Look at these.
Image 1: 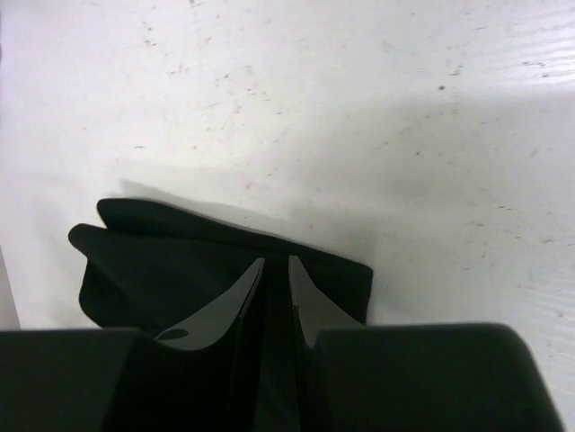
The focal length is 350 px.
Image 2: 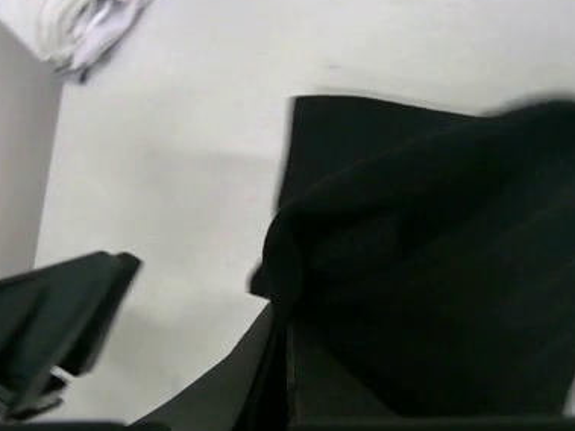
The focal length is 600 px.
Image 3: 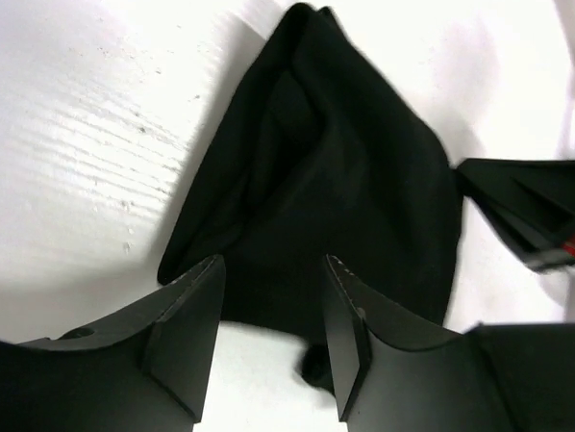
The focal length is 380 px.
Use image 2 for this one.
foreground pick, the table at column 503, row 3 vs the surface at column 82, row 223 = the table at column 503, row 3
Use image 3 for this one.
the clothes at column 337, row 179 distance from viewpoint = 203 millimeters
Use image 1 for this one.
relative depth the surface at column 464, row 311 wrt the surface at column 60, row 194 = -205 millimeters
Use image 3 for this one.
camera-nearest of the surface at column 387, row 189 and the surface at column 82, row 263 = the surface at column 82, row 263
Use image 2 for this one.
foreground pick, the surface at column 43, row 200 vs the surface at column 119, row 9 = the surface at column 119, row 9
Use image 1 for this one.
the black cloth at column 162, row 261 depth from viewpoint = 213 millimeters
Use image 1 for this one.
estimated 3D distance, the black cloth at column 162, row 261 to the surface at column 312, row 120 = 126 millimeters
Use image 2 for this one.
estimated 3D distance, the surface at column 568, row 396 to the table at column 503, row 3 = 219 millimeters
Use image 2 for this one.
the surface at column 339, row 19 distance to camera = 426 millimeters
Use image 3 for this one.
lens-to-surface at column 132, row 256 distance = 145 millimeters
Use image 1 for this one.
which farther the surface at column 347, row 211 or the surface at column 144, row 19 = the surface at column 144, row 19
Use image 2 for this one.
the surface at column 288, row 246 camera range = 141 millimeters
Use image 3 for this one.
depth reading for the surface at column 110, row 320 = 84 millimeters
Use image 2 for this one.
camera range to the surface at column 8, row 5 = 620 millimeters
